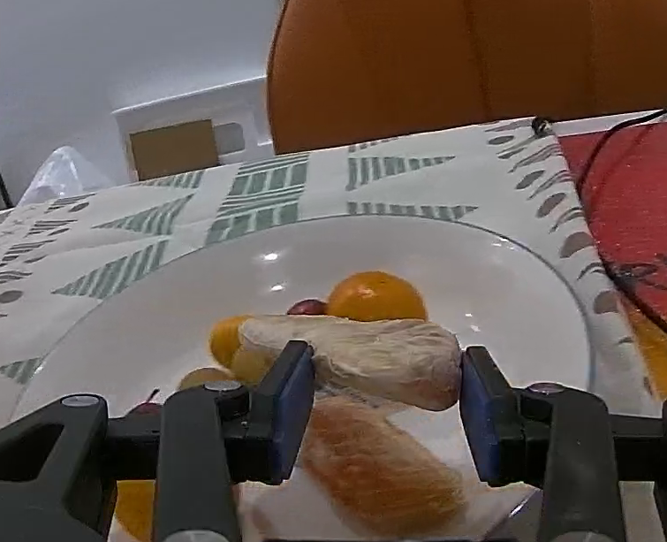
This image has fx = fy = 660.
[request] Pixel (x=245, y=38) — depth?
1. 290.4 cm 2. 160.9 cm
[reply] 2
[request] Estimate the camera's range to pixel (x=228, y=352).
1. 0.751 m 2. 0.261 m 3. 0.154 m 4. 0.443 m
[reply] 2
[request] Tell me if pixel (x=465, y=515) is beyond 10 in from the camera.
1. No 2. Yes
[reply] 1
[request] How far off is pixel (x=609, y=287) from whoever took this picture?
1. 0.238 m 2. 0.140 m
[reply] 1
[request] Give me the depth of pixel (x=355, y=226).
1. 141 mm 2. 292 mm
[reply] 2
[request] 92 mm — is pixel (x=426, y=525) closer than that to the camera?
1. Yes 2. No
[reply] 2
